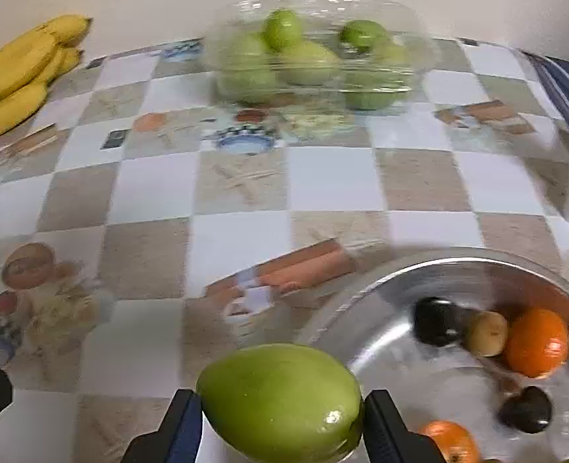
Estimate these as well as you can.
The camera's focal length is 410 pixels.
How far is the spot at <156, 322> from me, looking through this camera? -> around 23.7 centimeters
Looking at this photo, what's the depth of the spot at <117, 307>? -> around 24.4 centimeters
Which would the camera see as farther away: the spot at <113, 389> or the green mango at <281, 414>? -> the spot at <113, 389>
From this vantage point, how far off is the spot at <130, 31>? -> around 41.6 centimeters
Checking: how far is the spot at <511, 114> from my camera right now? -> around 34.3 centimeters
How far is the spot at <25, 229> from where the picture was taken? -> around 28.7 centimeters
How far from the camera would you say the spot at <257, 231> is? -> around 27.1 centimeters
